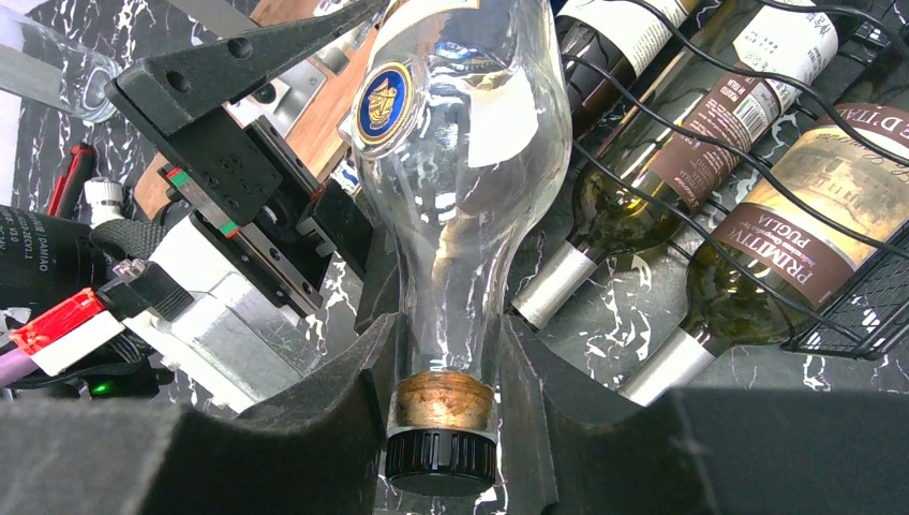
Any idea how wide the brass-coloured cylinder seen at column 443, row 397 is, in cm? about 1.4 centimeters
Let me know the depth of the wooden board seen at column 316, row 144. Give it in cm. about 46.9 centimeters
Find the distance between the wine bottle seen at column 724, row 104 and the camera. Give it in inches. about 10.5 inches
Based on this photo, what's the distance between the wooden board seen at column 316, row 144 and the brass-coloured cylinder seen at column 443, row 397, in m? about 0.407 meters
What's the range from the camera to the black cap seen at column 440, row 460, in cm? about 11.1 centimeters
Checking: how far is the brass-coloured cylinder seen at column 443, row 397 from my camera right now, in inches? about 4.7 inches
